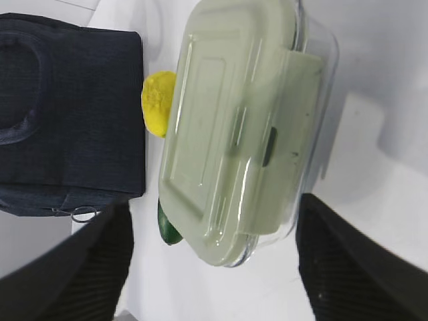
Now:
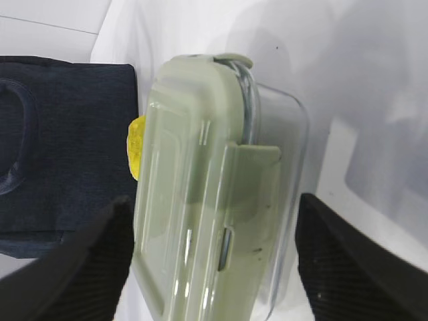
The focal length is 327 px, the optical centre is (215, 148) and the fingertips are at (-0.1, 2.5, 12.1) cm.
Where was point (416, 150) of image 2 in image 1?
out of view
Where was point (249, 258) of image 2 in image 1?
[288, 159]
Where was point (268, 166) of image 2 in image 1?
[311, 75]
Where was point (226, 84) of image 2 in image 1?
[281, 0]
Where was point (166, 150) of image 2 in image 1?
[206, 77]
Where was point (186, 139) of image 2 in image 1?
[234, 57]
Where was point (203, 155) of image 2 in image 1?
[253, 69]
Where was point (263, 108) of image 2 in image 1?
[308, 27]
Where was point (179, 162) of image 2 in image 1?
[223, 81]
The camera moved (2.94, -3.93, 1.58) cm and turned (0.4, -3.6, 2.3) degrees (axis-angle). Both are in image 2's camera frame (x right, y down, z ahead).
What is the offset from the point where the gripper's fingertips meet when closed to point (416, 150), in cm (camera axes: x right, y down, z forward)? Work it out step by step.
Same point in image 1: out of view, so can't triangulate
Depth by eye ≈ 11.3 cm
Right of the camera = (x − centre x) × depth ÷ focal length = (416 − 215) × 11.3 ÷ 327 = 6.9 cm
Down from the camera = (y − centre y) × depth ÷ focal length = (150 − 148) × 11.3 ÷ 327 = 0.1 cm
Offset = (right, down, depth) − fingertips = (6.9, 0.1, 11.3) − (-0.1, 2.5, 12.1) = (7.0, -2.4, -0.8) cm
Would the fingertips close on that exact spot? no
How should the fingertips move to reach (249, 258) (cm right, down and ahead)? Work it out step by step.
Same point in image 1: (288, 159)
Lens distortion: small
Corrected for the turn = (288, 159) rotated by (-0.4, 3.6, -2.3) degrees = (310, 158)
Disparity in y = 158 − 258 = -100 px
Pixels from centre = 158 − 148 = 10 px
Depth = (focal length × move down − pixels from centre × move ahead) ÷ disparity = (327 × (-3.93) − 10 × 1.58) ÷ (-100) = (-1285.11 − 15.8) ÷ (-100) = -1300.91 ÷ (-100) = 13.0 cm
Right of the camera = (x − centre x) × depth ÷ focal length = (249 − 215) × 13.0 ÷ 327 = 1.4 cm
Down from the camera = (y − centre y) × depth ÷ focal length = (258 − 148) × 13.0 ÷ 327 = 4.4 cm
Offset = (right, down, depth) − fingertips = (1.4, 4.4, 13.0) − (-0.1, 2.5, 12.1) = (1.5, 1.9, 0.9) cm
Would the fingertips close on that exact spot? no
